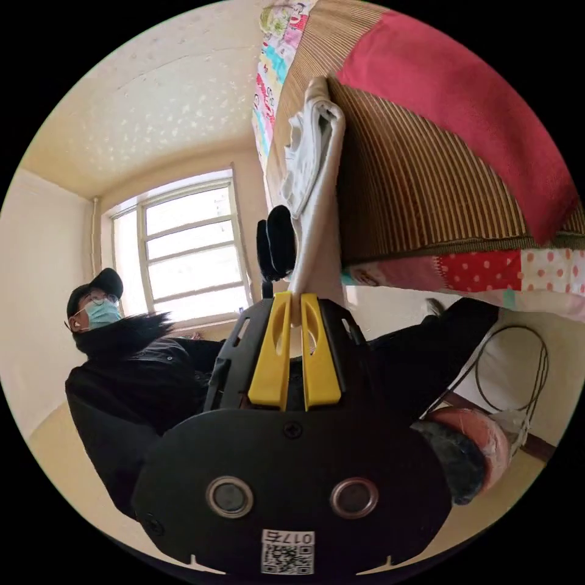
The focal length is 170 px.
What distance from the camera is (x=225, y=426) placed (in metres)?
0.044

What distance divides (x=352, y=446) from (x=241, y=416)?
0.037 meters

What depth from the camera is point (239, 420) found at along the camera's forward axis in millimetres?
46

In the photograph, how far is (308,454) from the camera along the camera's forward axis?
0.038 meters

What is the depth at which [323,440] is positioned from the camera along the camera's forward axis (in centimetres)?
4.2

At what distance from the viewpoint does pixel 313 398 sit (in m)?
0.060

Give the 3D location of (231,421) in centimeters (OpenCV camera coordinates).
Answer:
(-2.0, 3.9, 4.6)

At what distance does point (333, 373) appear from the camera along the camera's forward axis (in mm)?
68

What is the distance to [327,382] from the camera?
0.214ft

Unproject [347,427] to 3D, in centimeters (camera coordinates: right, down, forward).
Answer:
(1.7, 4.0, 4.4)

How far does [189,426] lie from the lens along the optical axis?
42mm

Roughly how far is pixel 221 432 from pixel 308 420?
28 mm

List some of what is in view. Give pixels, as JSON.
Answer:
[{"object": "white garment", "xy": [316, 182]}, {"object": "striped mat", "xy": [414, 194]}, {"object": "red cloth", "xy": [463, 103]}]
